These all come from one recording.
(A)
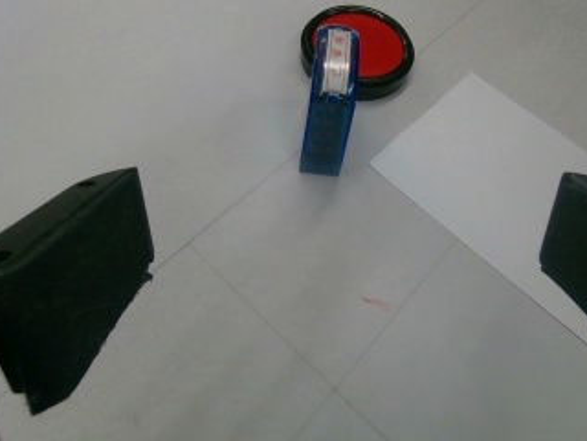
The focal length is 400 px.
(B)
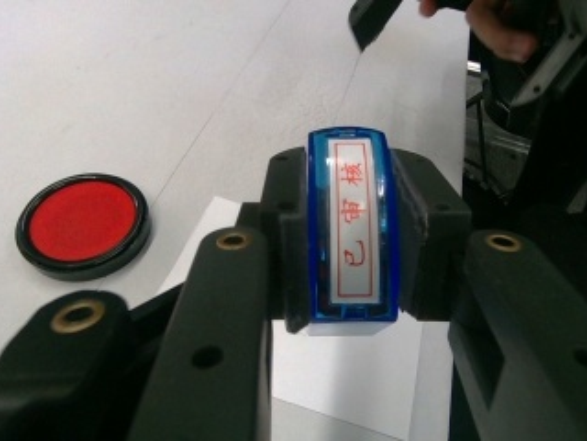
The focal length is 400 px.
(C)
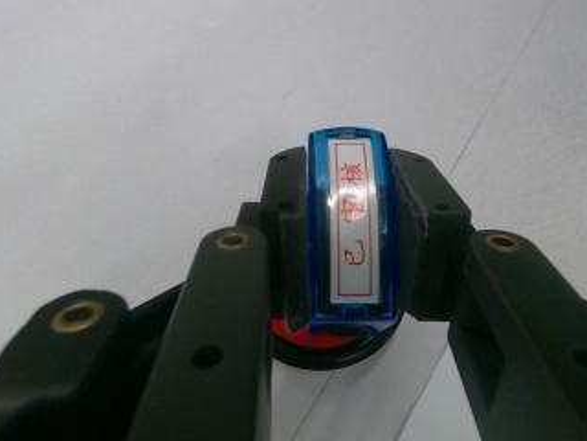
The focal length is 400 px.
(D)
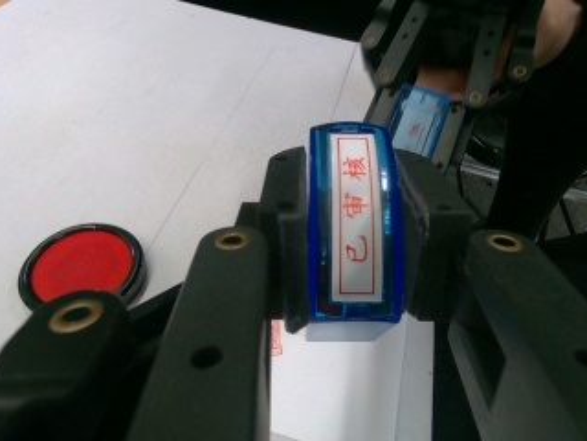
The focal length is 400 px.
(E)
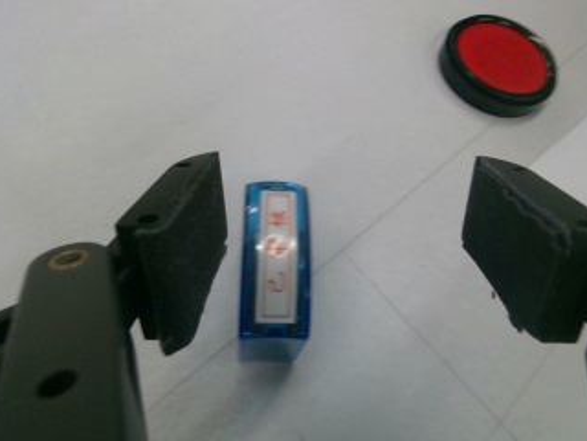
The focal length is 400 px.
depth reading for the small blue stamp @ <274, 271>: 10.8 centimeters
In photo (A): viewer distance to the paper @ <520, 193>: 21.0 centimeters
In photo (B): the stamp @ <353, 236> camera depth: 8.8 centimeters
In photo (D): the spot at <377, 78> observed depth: 18.5 centimeters
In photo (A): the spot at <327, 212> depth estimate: 20.0 centimeters
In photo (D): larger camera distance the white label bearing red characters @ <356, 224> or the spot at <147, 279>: the spot at <147, 279>
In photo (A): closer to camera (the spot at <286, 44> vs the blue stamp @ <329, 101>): the blue stamp @ <329, 101>
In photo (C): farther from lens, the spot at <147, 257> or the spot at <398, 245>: the spot at <147, 257>
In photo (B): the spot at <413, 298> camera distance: 8.6 centimeters
